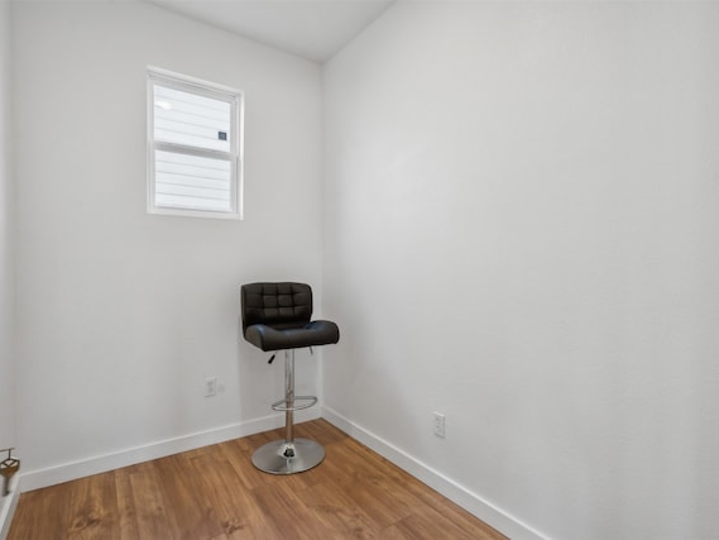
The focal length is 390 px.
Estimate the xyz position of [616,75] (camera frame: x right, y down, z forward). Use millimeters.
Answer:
(892, -676, 1341)

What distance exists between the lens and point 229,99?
2.73m

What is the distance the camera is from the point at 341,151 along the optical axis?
2829mm

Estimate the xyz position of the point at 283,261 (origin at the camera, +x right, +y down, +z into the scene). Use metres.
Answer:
(-0.55, -0.07, 2.89)

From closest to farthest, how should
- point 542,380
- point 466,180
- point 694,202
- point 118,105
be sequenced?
point 694,202 → point 542,380 → point 466,180 → point 118,105

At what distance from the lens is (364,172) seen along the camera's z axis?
8.53ft

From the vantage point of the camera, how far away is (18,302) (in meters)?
2.04

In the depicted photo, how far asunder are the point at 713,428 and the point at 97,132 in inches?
119

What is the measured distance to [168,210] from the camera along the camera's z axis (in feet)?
8.10

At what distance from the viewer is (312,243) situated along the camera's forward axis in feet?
9.92

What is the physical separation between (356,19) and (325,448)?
2.76m

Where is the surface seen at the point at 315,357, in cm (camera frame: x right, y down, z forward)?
(-34, 68, 307)

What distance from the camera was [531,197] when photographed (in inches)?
63.5

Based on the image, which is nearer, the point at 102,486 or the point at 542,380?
the point at 542,380

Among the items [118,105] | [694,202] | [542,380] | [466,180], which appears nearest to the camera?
[694,202]

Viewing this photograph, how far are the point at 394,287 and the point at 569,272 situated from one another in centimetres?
106

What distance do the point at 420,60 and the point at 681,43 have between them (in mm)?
1255

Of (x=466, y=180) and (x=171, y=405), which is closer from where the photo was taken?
(x=466, y=180)

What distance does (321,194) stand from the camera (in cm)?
306

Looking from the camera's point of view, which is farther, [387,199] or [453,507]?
[387,199]

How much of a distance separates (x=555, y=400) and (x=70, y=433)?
2.47m

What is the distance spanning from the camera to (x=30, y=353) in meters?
2.07

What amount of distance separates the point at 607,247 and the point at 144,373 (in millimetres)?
2490
